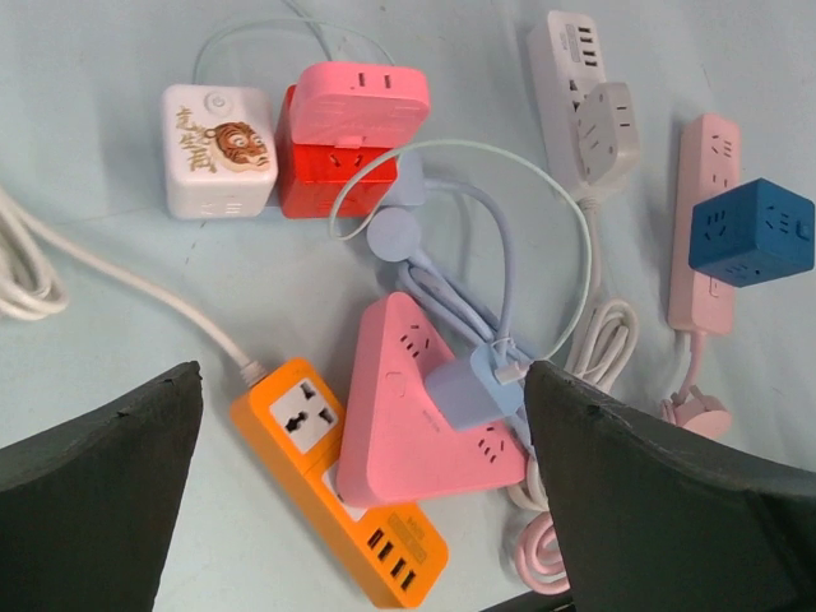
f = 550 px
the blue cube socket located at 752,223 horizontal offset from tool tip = right: 288 millimeters
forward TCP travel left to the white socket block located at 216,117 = 180 millimeters
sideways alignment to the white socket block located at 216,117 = left: 78 millimeters
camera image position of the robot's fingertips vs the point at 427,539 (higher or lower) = higher
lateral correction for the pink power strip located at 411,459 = right
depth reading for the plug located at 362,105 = 261 millimeters
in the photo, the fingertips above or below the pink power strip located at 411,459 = above
